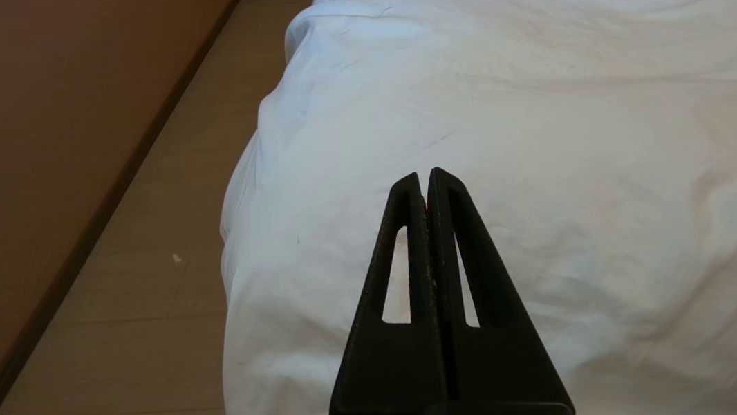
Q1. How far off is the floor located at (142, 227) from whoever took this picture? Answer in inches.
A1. Roughly 46.7 inches.

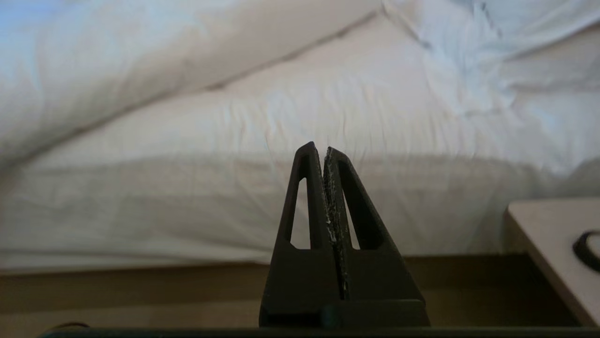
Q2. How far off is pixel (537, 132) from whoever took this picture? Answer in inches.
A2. Roughly 18.2 inches.

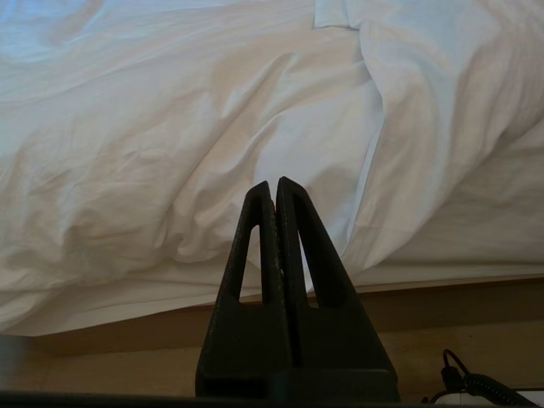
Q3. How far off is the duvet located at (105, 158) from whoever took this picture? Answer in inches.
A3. Roughly 13.5 inches.

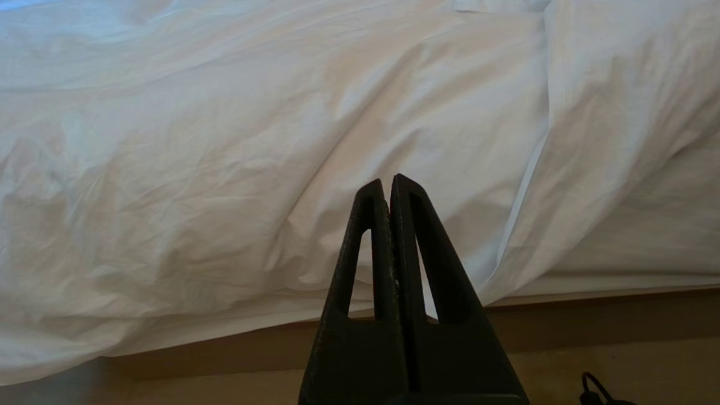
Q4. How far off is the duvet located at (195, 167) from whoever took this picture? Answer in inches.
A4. Roughly 14.1 inches.

